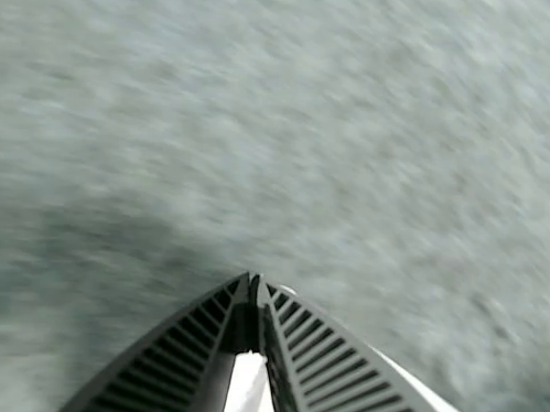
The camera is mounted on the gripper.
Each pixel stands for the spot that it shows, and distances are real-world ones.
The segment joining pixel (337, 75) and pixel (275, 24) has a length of 3.0 centimeters.
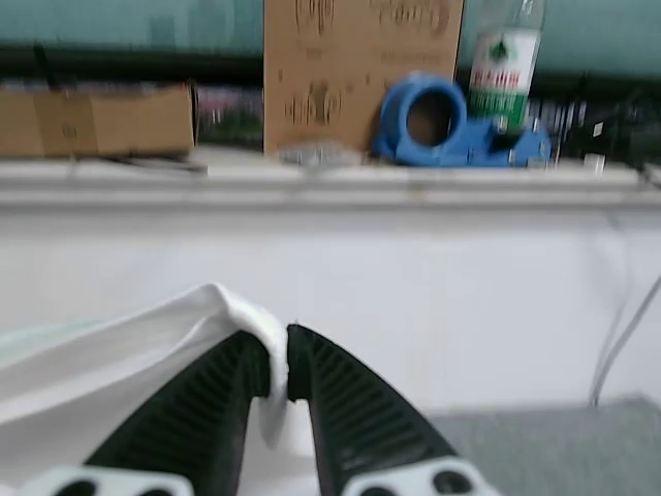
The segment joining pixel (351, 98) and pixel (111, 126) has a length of 21.9 centimeters.
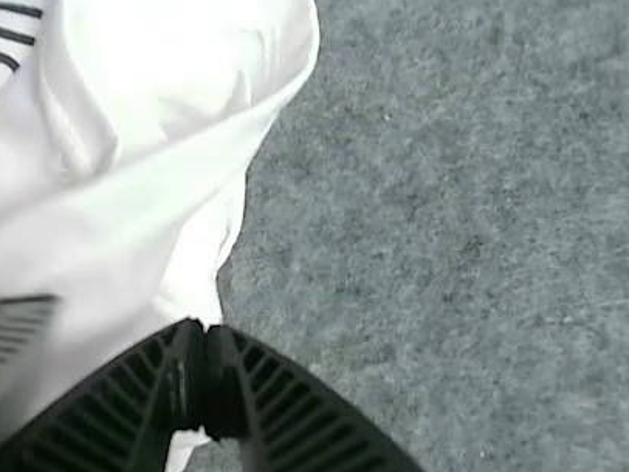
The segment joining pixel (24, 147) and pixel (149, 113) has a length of 2.5 centimeters.
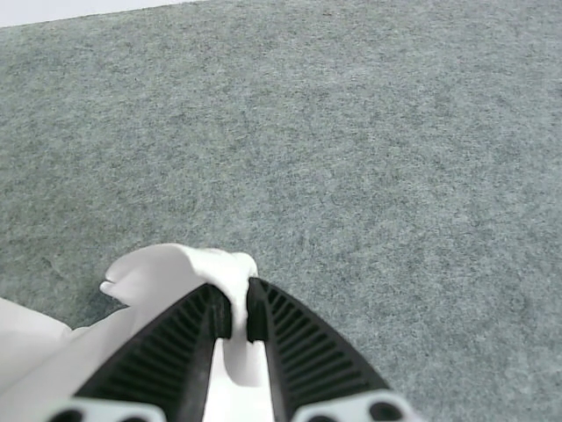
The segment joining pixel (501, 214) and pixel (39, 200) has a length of 28.0 centimeters.
